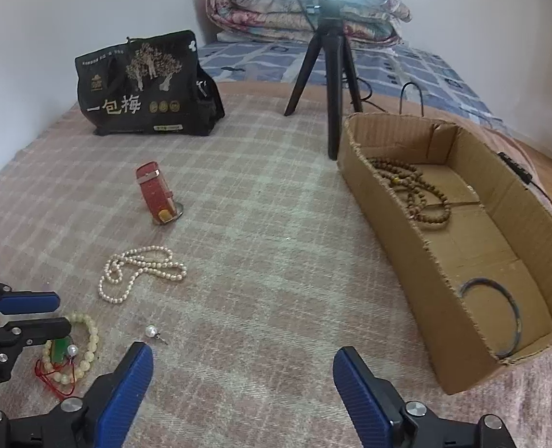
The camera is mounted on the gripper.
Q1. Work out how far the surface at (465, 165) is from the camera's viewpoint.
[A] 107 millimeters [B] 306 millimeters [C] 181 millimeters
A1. [B]

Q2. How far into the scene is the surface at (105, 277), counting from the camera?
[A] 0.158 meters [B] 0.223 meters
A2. [B]

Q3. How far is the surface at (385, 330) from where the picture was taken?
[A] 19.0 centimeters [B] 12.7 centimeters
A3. [A]

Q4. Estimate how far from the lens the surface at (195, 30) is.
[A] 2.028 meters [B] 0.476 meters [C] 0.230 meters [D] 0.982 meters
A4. [D]

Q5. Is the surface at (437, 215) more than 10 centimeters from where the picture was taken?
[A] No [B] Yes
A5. [B]

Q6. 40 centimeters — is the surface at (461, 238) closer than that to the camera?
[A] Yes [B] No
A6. [A]

